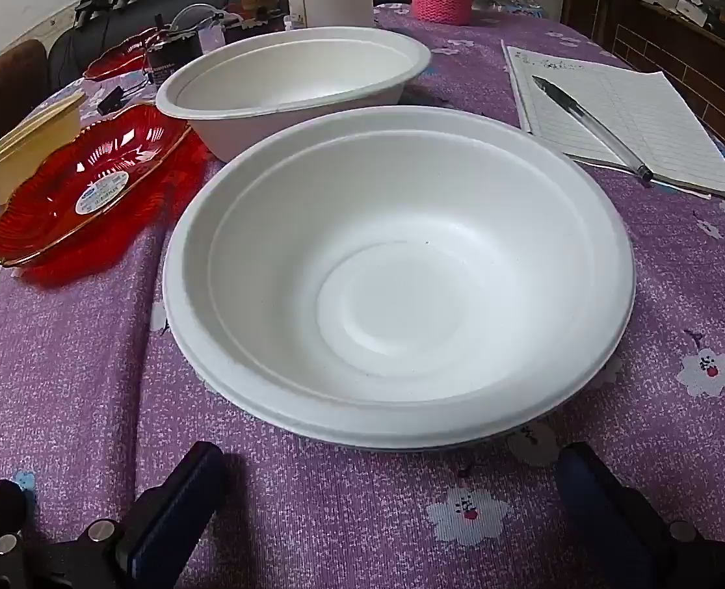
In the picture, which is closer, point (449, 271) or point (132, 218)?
point (449, 271)

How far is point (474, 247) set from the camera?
14.7cm

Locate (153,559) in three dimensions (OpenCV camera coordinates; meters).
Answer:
(-0.044, 0.052, 0.060)

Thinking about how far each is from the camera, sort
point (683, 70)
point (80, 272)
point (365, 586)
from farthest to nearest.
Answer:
1. point (683, 70)
2. point (80, 272)
3. point (365, 586)

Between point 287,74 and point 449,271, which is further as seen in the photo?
point 287,74

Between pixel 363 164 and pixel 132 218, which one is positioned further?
pixel 132 218

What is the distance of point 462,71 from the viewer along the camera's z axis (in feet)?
0.97

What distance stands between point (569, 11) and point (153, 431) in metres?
1.73

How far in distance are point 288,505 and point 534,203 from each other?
12.6cm

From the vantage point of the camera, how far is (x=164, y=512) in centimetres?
7.1

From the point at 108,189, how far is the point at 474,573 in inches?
11.00

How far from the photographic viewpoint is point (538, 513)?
0.305 ft

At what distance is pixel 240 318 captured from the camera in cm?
11.3

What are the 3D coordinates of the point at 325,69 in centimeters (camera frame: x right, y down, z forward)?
(-2.8, -15.5, 24.4)

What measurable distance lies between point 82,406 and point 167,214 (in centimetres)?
10.7

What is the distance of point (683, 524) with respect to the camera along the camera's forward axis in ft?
0.17

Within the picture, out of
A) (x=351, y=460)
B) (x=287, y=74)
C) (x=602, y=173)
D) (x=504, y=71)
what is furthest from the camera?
(x=504, y=71)

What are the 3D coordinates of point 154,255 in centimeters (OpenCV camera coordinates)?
(-9.9, -2.0, 17.2)

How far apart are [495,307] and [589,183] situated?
5.4cm

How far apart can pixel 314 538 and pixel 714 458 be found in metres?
0.14

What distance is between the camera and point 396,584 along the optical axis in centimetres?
8.4

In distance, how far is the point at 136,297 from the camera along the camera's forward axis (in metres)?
0.15

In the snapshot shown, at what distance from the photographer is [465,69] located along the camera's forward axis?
300 millimetres
